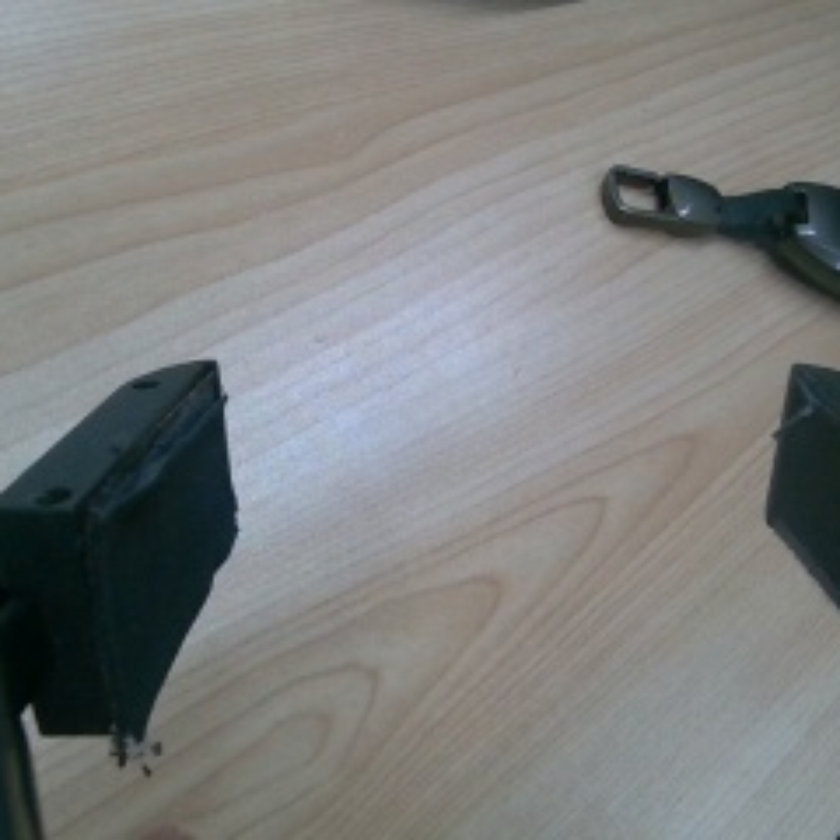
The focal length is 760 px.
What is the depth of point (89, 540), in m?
0.070
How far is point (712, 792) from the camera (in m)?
0.181
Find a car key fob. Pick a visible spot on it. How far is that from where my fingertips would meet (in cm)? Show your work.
Where the fingertips would meet: at (488, 387), depth ≈ 10.8 cm
Car key fob: at (827, 236), depth ≈ 25.6 cm
Ahead = object depth - fingertip depth = 25.6 - 10.8 = 14.8 cm
Right of the fingertips ≈ 12.1 cm
Down from the fingertips ≈ -5.8 cm
Distance = √(ahead² + right² + down²) = √(14.8² + 12.1² + (-5.8)²) = 20.0 cm
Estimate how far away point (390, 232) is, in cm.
21.4
